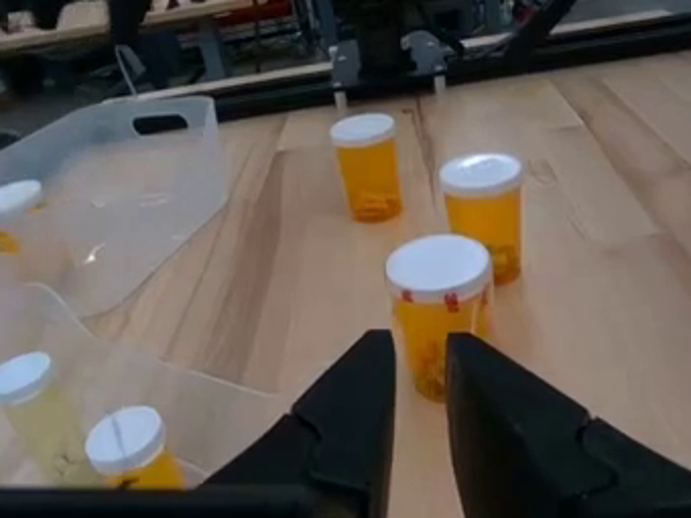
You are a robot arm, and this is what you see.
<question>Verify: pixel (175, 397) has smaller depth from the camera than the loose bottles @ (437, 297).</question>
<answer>no</answer>
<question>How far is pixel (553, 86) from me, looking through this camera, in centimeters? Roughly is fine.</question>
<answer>It's 66 cm away.</answer>
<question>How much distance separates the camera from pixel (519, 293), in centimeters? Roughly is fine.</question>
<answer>Roughly 37 cm.</answer>
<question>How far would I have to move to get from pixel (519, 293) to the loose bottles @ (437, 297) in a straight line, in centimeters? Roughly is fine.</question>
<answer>About 11 cm apart.</answer>
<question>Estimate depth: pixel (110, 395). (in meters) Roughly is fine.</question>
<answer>It's roughly 0.35 m from the lens.</answer>
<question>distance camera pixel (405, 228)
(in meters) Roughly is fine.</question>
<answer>The depth is 0.46 m.</answer>
